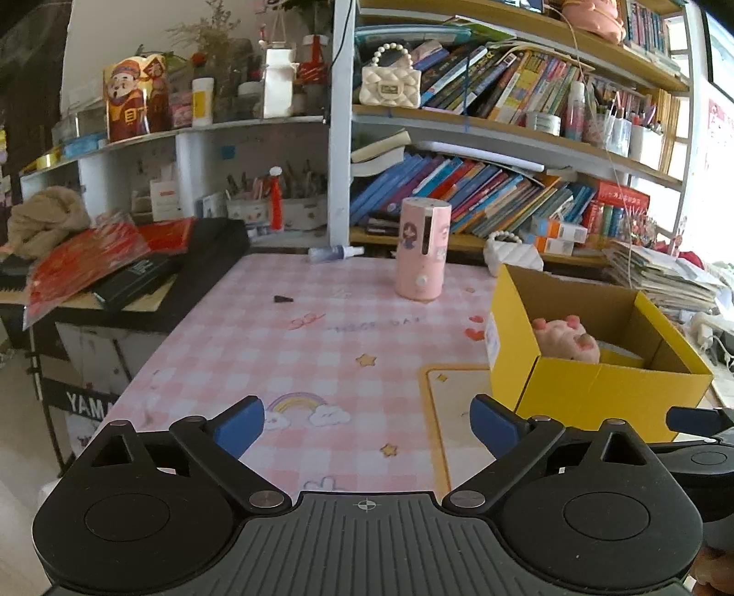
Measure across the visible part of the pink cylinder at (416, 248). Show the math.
Real span ~ 8.2 cm
Endpoints: (397, 247), (446, 252)
Apparent span = sqrt((446 - 397)**2 + (252 - 247)**2) = 49 px
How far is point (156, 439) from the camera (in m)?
0.078
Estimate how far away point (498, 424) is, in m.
0.107
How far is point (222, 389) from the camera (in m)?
0.371
